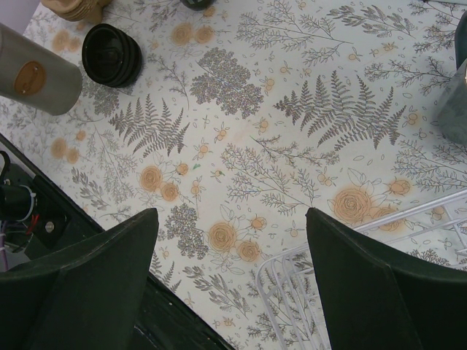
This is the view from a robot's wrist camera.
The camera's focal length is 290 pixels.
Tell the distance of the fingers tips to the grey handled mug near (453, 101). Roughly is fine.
approximately 10 inches
